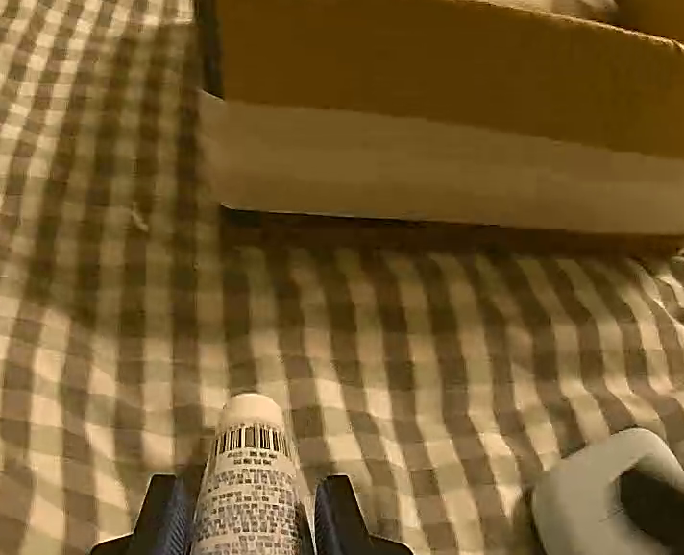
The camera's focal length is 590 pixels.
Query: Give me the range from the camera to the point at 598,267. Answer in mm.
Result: 235 mm
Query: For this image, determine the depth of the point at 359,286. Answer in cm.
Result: 21.7 cm
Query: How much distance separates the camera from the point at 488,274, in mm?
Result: 229 mm
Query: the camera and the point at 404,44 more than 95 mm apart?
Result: yes
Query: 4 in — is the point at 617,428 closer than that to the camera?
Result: no
